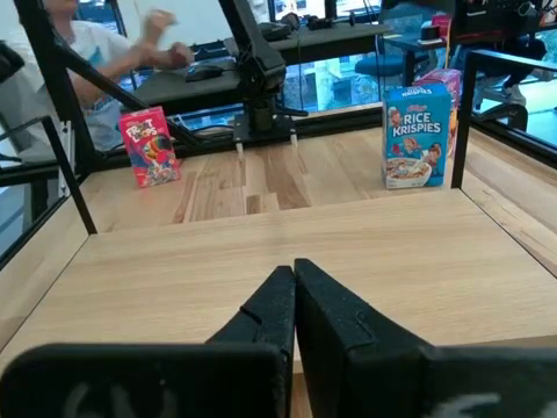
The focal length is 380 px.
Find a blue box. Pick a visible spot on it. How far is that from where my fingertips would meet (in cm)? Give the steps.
Where the fingertips would meet: pixel (293, 275), depth ≈ 10.9 cm
Blue box: pixel (417, 106), depth ≈ 45.0 cm
Ahead = object depth - fingertip depth = 45.0 - 10.9 = 34.1 cm
Right of the fingertips ≈ 18.1 cm
Down from the fingertips ≈ -14.4 cm
Distance = √(ahead² + right² + down²) = √(34.1² + 18.1² + (-14.4)²) = 41.2 cm
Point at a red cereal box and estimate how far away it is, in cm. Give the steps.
Location: (143, 125)
Edge pixels: (139, 111), (158, 183)
Size in the image = √((158 - 139)² + (183 - 111)²) = 74 px
Actual size ≈ 12.3 cm
Distance = focal length × actual size / size in the image = 380 × 12.3 / 74 = 63.2 cm
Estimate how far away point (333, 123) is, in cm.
76.2
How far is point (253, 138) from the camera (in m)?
0.731
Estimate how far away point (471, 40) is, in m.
2.140
